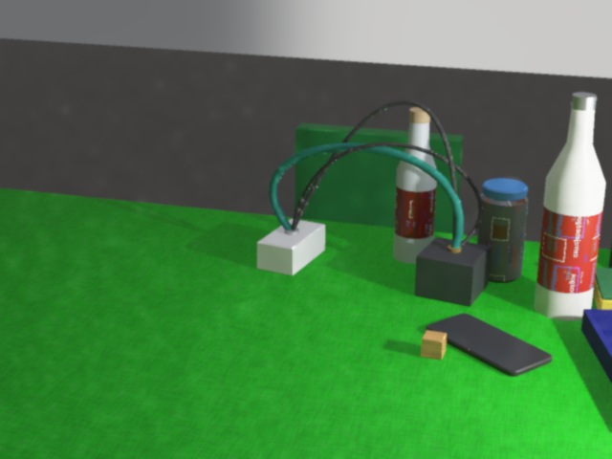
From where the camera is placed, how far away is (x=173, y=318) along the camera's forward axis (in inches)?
57.49

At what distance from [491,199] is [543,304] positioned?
171 mm

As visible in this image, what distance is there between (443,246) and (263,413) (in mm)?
439

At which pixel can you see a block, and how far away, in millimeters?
(433, 344), 1353 millimeters

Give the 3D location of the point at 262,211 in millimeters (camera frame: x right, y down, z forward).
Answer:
(-150, -61, 3764)

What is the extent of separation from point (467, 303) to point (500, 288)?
87mm

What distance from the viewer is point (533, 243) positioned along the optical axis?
1734 millimetres

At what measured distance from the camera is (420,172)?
160.1 cm

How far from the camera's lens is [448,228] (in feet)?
11.53

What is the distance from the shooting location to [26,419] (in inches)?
47.82

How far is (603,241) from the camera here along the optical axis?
353.6cm

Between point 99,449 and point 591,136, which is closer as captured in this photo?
point 99,449

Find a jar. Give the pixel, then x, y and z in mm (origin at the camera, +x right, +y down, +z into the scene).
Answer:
[504, 227], at (281, -3, 1547)

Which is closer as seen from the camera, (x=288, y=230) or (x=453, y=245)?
(x=453, y=245)

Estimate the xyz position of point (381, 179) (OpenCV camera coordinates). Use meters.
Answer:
(0.242, -0.162, 3.514)

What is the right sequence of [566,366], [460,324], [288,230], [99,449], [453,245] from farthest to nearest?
1. [288,230]
2. [453,245]
3. [460,324]
4. [566,366]
5. [99,449]

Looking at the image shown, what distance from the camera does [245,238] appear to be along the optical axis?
1740mm

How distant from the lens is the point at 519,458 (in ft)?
3.78

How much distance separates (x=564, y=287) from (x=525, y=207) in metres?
0.15
